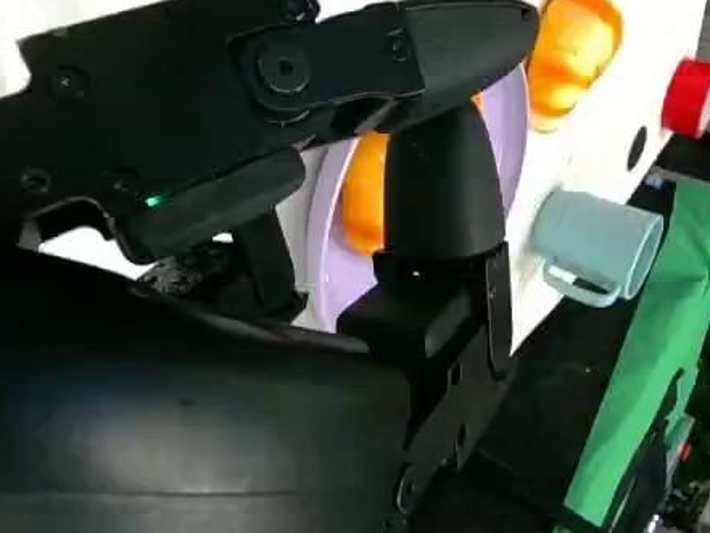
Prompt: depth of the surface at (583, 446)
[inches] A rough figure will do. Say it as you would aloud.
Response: Thirty-five inches

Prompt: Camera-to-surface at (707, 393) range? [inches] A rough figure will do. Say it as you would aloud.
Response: One hundred forty-two inches

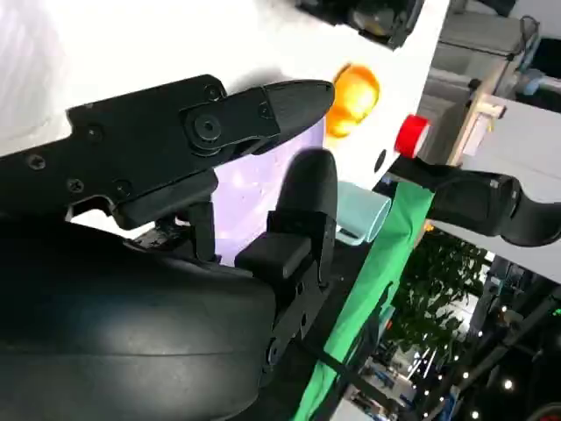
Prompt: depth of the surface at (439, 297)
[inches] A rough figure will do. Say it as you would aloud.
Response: One hundred fifty-seven inches

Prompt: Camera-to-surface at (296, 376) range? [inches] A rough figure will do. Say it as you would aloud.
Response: Thirty-two inches

